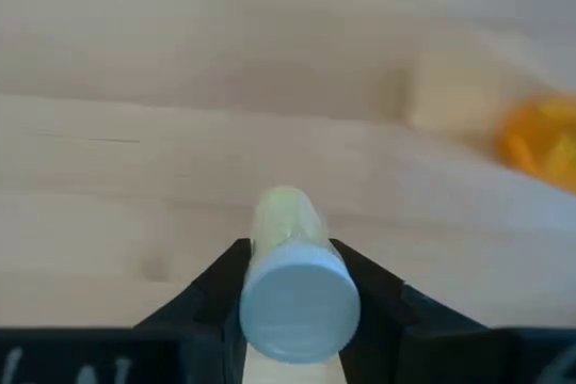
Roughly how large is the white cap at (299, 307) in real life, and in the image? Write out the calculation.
True span: about 2.6 cm
Endpoints: (284, 362), (317, 247)
Apparent span = sqrt((317 - 284)^2 + (362 - 247)^2) = 120 px
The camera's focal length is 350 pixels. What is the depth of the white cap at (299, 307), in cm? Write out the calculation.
Depth = focal length * true span / apparent span = 350 * 2.6 / 120 = 7.6 cm
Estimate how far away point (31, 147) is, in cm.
17.8
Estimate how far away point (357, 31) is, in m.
0.155
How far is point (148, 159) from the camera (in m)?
0.177
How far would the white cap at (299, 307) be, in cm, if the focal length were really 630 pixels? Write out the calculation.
Depth = focal length * true span / apparent span = 630 * 2.6 / 120 = 13.7 cm
